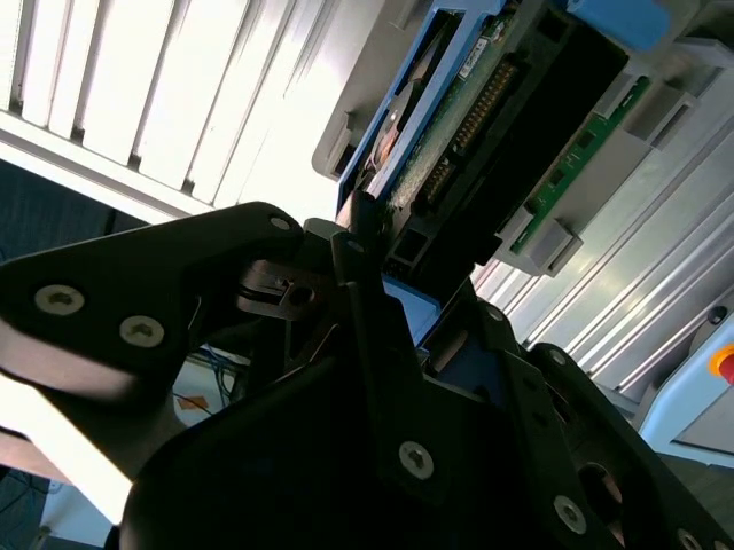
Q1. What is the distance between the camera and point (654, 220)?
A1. about 13.8in

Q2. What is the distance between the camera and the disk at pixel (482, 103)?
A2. about 4.6in

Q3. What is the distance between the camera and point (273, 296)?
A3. about 4.4in

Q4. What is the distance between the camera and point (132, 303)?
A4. about 2.9in

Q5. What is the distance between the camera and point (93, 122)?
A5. about 12.1in

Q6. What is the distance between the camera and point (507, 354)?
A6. about 4.0in

